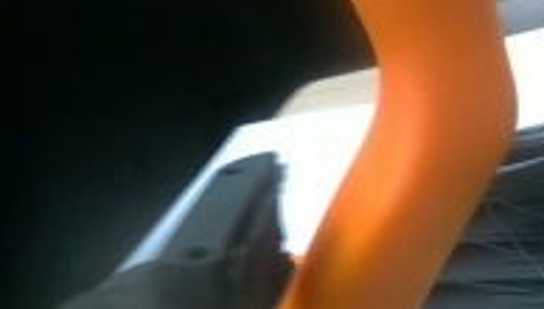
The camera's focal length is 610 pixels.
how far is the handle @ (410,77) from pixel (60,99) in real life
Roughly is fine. about 121 centimetres
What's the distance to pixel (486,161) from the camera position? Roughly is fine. about 9 centimetres
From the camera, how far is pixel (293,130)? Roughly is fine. about 57 centimetres
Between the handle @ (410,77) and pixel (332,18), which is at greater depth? pixel (332,18)
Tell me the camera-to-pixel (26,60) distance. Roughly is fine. about 119 centimetres
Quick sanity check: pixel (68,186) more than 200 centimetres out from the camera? no
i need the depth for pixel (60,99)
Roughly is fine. about 122 centimetres
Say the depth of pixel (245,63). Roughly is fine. about 145 centimetres
